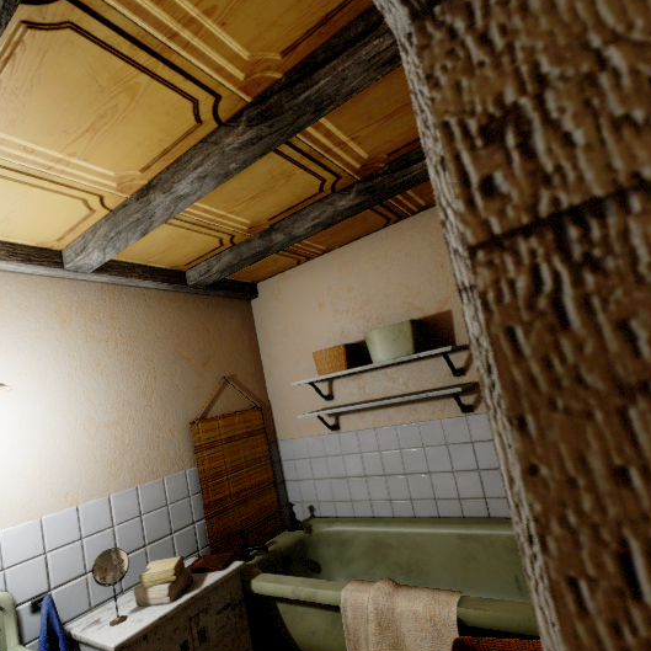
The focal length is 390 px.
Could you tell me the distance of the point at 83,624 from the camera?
6.35 ft

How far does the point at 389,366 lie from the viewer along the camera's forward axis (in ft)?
9.68

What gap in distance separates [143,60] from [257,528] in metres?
3.03

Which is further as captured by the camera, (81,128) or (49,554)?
(49,554)

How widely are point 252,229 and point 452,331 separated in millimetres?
1499

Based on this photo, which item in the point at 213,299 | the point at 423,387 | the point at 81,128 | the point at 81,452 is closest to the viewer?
the point at 81,128

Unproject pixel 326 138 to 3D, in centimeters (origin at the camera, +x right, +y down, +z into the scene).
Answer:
(1, -84, 184)

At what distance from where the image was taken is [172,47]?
1271 millimetres

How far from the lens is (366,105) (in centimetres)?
168

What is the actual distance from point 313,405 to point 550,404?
3104 mm

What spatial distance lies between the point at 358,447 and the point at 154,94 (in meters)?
2.56

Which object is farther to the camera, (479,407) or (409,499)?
(409,499)

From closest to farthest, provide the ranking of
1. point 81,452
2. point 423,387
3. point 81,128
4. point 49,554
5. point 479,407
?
1. point 81,128
2. point 49,554
3. point 81,452
4. point 479,407
5. point 423,387

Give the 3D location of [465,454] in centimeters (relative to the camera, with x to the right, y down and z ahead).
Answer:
(96, 89, 261)

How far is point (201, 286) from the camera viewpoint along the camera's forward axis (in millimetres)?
3135

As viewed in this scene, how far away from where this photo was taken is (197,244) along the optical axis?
2653 mm

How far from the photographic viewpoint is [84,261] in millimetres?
2315

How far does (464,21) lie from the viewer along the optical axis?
0.35m

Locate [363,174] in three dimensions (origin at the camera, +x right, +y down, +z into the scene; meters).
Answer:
(0.21, -0.82, 2.20)

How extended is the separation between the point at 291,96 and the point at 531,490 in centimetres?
149

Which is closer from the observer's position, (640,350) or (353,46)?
(640,350)

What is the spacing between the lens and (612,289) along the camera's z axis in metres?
0.28

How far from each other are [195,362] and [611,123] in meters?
3.05
